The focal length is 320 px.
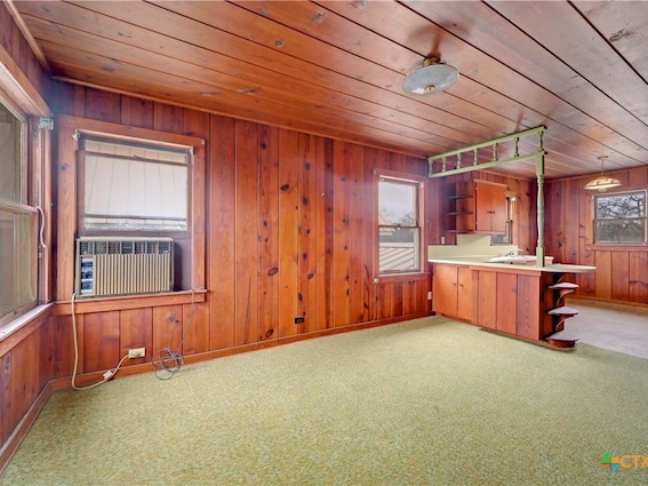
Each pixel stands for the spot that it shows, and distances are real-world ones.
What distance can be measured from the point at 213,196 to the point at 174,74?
102 centimetres

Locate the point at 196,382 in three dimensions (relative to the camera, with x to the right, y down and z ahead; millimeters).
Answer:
(-983, 1076, 2486)

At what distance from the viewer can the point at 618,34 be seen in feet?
5.83

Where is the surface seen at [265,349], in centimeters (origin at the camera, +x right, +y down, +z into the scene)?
(-58, 107, 322)

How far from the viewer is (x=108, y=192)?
2.61 metres

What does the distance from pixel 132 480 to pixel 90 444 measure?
18.2 inches

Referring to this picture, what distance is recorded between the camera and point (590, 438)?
5.66ft

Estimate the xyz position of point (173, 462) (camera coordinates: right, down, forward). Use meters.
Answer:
(-0.74, 1.08, 1.60)

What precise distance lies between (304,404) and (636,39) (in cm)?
301

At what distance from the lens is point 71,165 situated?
2440 millimetres

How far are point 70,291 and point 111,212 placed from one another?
659mm

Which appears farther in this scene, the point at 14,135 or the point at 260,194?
the point at 260,194

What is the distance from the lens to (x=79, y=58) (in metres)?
2.15

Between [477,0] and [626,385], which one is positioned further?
[626,385]

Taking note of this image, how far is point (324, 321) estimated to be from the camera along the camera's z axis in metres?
3.64

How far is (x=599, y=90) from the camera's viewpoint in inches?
96.4

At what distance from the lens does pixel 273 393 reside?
2.30m

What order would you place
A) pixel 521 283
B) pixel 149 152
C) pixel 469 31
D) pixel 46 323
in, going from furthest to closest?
pixel 521 283 > pixel 149 152 > pixel 46 323 > pixel 469 31

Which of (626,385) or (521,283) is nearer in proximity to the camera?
(626,385)

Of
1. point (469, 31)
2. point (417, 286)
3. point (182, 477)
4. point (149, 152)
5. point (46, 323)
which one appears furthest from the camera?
point (417, 286)

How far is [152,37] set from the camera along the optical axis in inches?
74.8

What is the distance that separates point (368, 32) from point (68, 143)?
7.54 ft

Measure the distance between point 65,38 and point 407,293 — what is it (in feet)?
13.3
